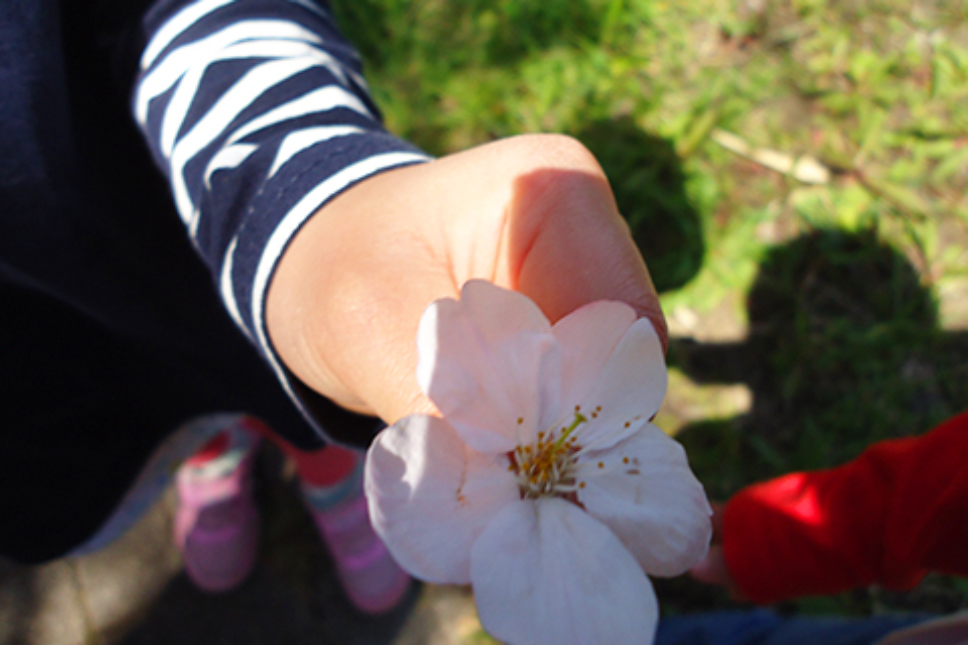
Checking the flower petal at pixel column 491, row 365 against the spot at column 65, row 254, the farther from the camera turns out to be the spot at column 65, row 254.
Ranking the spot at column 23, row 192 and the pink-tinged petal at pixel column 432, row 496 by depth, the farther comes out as the spot at column 23, row 192.
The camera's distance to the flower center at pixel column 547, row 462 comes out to 96 millimeters.
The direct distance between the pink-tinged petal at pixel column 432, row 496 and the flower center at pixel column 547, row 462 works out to 17 millimeters.
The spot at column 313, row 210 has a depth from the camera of 110 millimeters.
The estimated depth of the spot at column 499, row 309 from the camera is 90 millimeters.
